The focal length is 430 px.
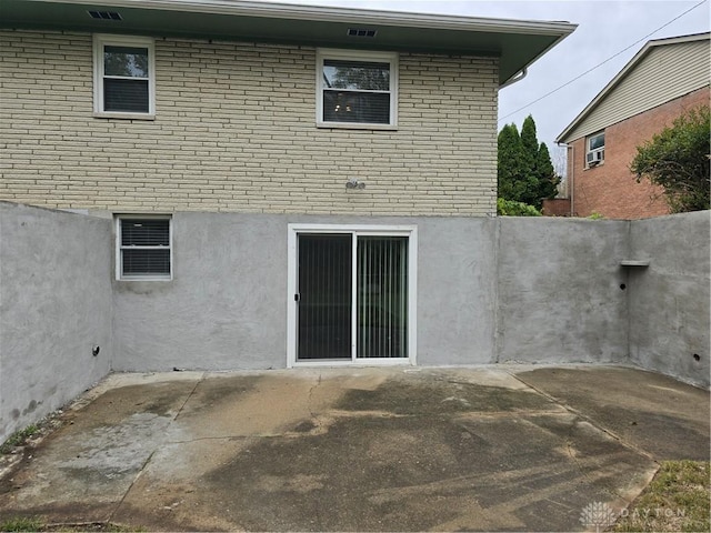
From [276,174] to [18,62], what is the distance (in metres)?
3.93

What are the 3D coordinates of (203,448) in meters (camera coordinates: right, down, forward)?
(-1.37, 1.64, 3.84)

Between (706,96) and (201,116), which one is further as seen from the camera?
(706,96)

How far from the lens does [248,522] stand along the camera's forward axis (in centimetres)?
278

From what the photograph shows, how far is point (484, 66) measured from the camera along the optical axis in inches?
270

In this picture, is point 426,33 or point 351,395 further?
point 426,33

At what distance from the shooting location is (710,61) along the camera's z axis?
467 inches

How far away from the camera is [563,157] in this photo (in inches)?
1222

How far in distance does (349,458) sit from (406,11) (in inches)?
229

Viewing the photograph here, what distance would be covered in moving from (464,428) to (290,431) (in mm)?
1753

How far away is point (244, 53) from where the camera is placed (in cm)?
644

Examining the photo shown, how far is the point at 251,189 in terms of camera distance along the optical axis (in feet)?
21.2

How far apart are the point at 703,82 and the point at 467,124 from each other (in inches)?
394

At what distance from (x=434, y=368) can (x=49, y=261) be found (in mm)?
5234

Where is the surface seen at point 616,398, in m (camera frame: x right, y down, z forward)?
(3.23, 1.63, 5.27)

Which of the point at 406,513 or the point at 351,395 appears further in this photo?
the point at 351,395

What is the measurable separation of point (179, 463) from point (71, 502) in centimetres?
78

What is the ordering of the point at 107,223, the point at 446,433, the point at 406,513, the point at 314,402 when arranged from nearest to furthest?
1. the point at 406,513
2. the point at 446,433
3. the point at 314,402
4. the point at 107,223

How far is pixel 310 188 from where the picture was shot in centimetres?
657

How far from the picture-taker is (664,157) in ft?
26.3

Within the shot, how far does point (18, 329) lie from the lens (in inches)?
160

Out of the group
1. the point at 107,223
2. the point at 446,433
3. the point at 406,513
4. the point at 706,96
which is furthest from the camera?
the point at 706,96

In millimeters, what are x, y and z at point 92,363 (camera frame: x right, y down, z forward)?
(-3479, 1287, 5629)
